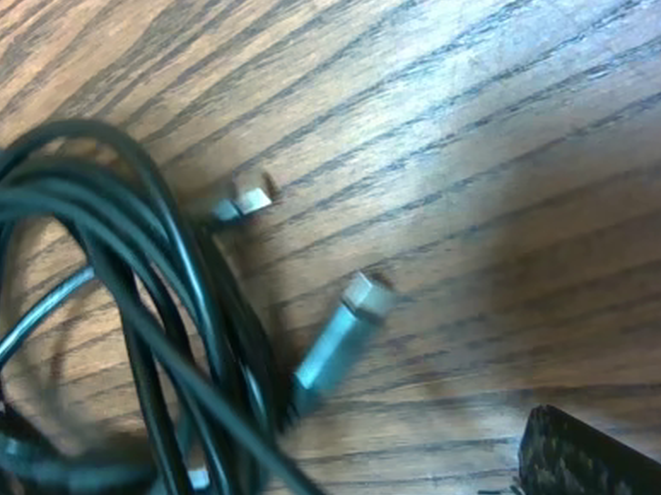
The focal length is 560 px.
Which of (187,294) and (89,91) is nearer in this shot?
(187,294)

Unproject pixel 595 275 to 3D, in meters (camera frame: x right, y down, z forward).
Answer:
(0.047, 0.005, 0.108)

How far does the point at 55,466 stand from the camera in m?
0.160

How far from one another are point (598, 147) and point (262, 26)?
0.072 meters

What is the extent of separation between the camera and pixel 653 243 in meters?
0.104

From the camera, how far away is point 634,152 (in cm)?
10.3

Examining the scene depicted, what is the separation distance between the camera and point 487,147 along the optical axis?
4.33 inches

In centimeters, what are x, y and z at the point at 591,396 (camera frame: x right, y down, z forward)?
(4.8, 2.8, 11.1)

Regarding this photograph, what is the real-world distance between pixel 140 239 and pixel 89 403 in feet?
0.230

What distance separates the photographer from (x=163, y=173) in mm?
136

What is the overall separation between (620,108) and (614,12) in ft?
0.053

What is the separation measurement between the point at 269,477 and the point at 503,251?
3.06 inches

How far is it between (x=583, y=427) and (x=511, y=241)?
36 mm

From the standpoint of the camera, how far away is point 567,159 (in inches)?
4.17

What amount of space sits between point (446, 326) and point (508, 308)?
12 mm

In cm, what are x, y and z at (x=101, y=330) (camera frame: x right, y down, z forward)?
(-6.5, 2.4, 15.1)

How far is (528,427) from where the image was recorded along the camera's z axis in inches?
3.93

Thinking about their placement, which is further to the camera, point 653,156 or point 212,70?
point 212,70

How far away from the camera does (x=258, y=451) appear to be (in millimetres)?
107

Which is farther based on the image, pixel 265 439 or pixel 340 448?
pixel 340 448

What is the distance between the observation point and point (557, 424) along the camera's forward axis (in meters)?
0.092

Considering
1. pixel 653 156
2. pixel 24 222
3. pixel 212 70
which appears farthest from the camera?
pixel 24 222

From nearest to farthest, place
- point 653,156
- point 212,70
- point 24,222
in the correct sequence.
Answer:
1. point 653,156
2. point 212,70
3. point 24,222
